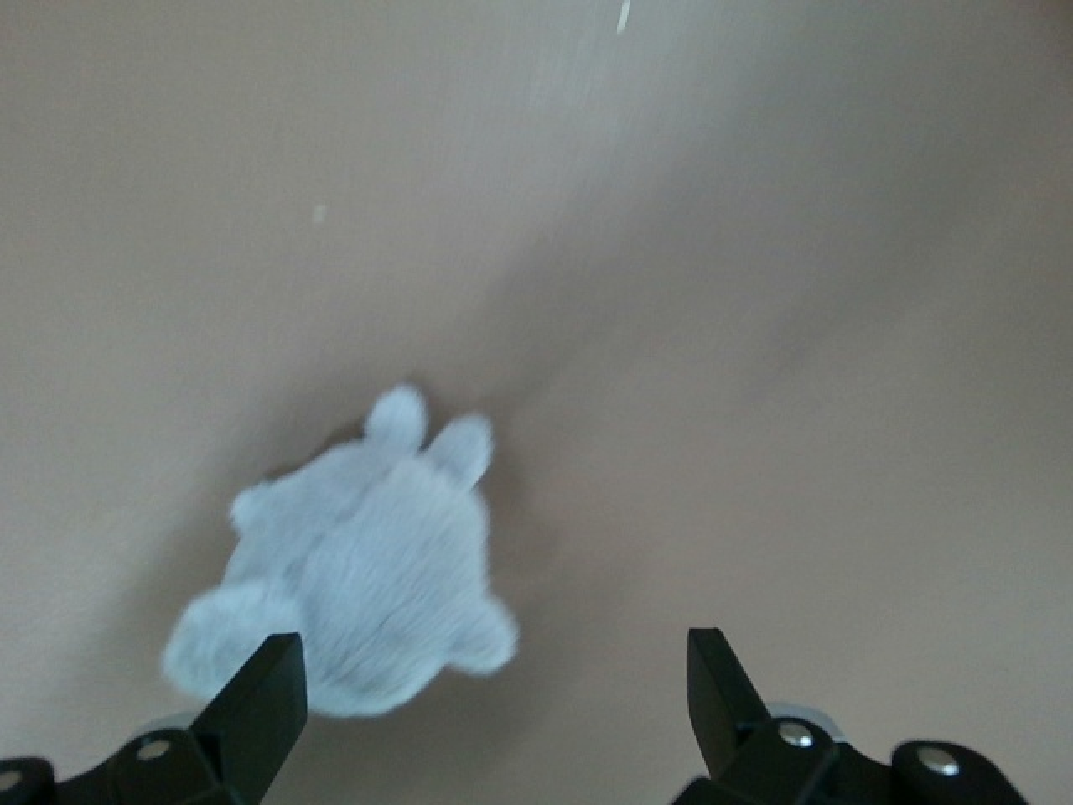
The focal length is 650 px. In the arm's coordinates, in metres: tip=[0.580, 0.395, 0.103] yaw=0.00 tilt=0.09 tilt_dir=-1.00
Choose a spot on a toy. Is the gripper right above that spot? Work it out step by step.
Toy: pixel (359, 557)
Spot straight below the gripper: (498, 501)
Error right in the picture ≈ -0.047 m
Error up in the picture ≈ -0.002 m
Picture right, in the arm's axes = (cos(yaw), sin(yaw)) = (cos(0.00), sin(0.00)) = (1.000, 0.000)
Picture up, in the arm's axes = (-sin(yaw), cos(yaw)) = (0.000, 1.000)
Move = error right · picture right + error up · picture up = -0.047 · (1.000, 0.000) + (-0.002) · (0.000, 1.000) = (-0.047, -0.002) m
Goal = tip + move = (0.580, 0.395) + (-0.047, -0.002) = (0.533, 0.393) m
Distance to move = √((-0.047)² + (-0.002)²) = 0.047 m
Lined up (within 0.02 m)? 0.047 ≥ 0.02, so no
